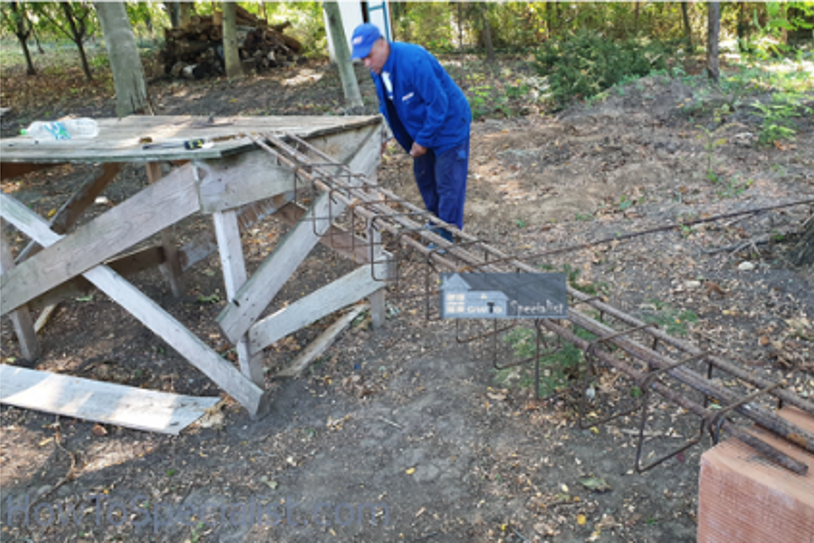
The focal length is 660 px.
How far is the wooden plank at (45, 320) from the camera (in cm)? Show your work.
Opposite edges: (56, 303), (36, 332)
True size ≈ 30.3 cm
Size in the image = √((56 − 36)² + (332 − 303)²) = 35 px
Depth = focal length × true size ÷ size in the image = 660 × 30.3 ÷ 35 = 571.4 cm
